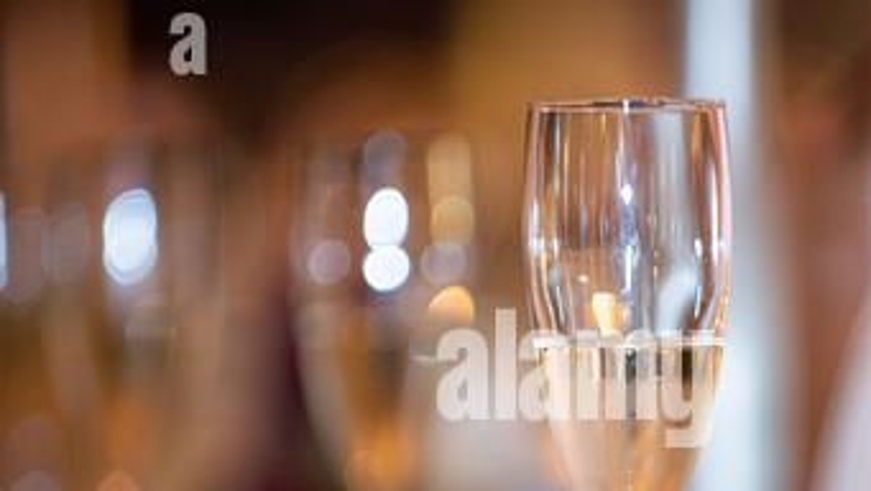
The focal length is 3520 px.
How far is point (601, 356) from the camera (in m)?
0.826
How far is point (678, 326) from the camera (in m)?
0.822
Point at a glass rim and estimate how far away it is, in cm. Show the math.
Position in the image: (629, 106)
Endpoints: (527, 106), (724, 106)
Apparent span = 724 - 527 = 197 px
Real span ≈ 4.6 cm
Distance from the camera = focal length * real span / apparent span = 3520 * 4.6 / 197 = 82.2 cm
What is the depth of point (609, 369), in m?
0.829
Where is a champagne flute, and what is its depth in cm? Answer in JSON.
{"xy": [627, 328], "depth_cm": 82.3}
